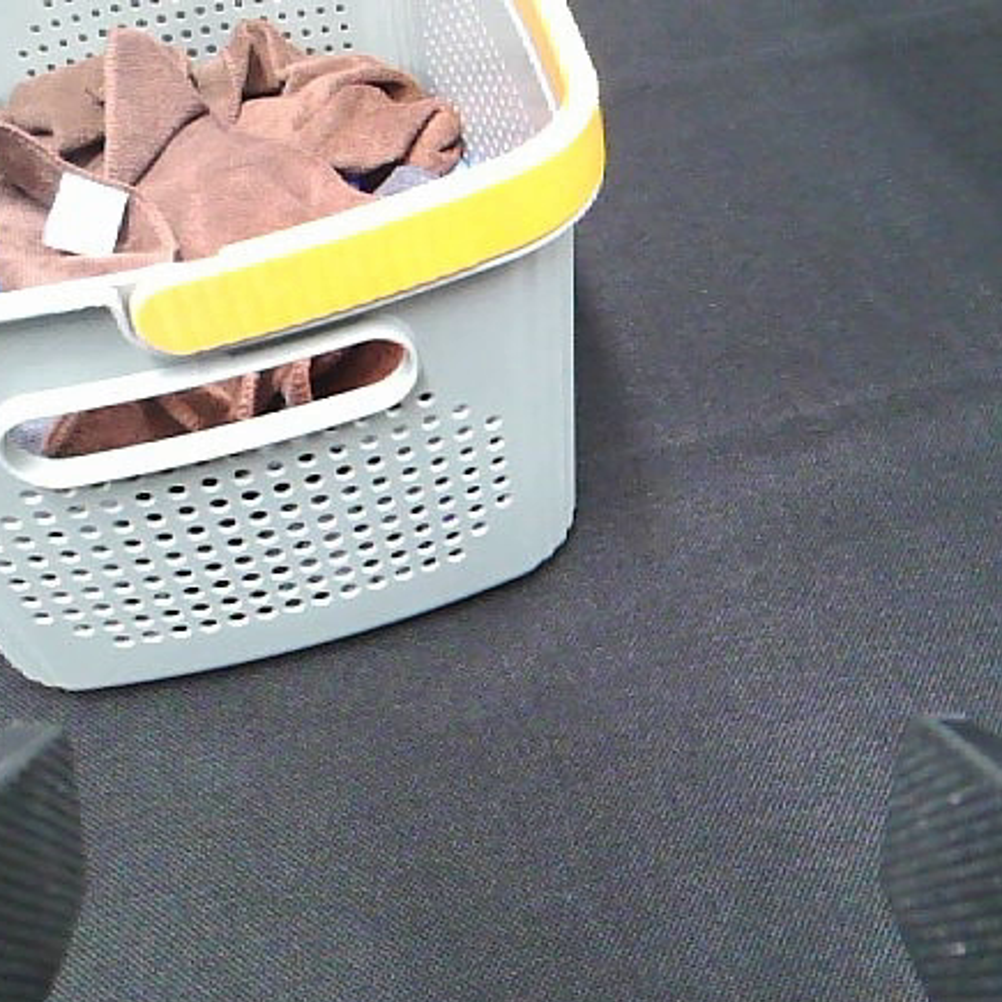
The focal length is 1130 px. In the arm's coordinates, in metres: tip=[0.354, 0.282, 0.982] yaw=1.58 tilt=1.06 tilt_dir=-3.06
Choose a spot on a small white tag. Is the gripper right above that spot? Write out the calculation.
Small white tag: at (90, 213)
Spot straight below the gripper: below the image
Offset right in the image ≈ -0.179 m
Offset up in the image ≈ 0.343 m
Image right, in the arm's axes = (cos(yaw), sin(yaw)) = (cos(1.58), sin(1.58)) = (-0.009, 1.000)
Image up, in the arm's axes = (-sin(yaw), cos(yaw)) = (-1.000, -0.009)
Move = offset right * image right + offset up * image up = -0.179 * (-0.009, 1.000) + 0.343 * (-1.000, -0.009) = (-0.341, -0.182) m
Goal = tip + move = (0.354, 0.282) + (-0.341, -0.182) = (0.013, 0.100) m
Length of the move = sqrt((-0.341)^2 + (-0.182)^2) = 0.387 m
Lined up (within 0.02 m)? 0.387 >= 0.02, so no
